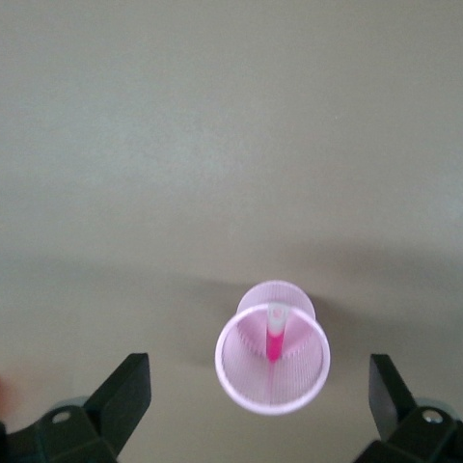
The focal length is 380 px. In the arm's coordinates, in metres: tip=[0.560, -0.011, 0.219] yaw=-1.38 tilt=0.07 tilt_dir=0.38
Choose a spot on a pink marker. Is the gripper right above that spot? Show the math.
Pink marker: at (277, 311)
Where the gripper would land: (272, 314)
Error right in the picture: about 0.004 m
Error up in the picture: about 0.002 m
Picture right, in the arm's axes = (cos(yaw), sin(yaw)) = (cos(-1.38), sin(-1.38)) = (0.190, -0.982)
Picture up, in the arm's axes = (-sin(yaw), cos(yaw)) = (0.982, 0.190)
Move = error right * picture right + error up * picture up = 0.004 * (0.190, -0.982) + 0.002 * (0.982, 0.190) = (0.003, -0.004) m
Target = tip + move = (0.560, -0.011) + (0.003, -0.004) = (0.563, -0.015) m
Length of the move = sqrt(0.003^2 + (-0.004)^2) = 0.005 m
Lined up (within 0.02 m)? 0.005 < 0.02, so yes
